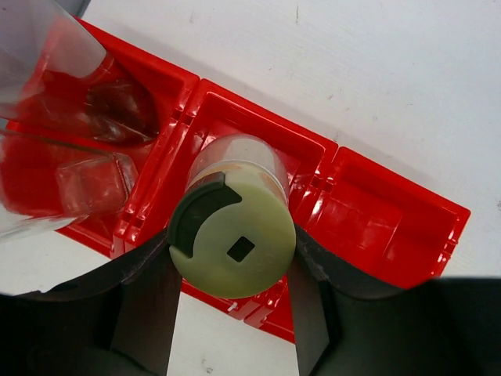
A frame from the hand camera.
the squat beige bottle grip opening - 1.7 inches
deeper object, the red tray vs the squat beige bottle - The red tray
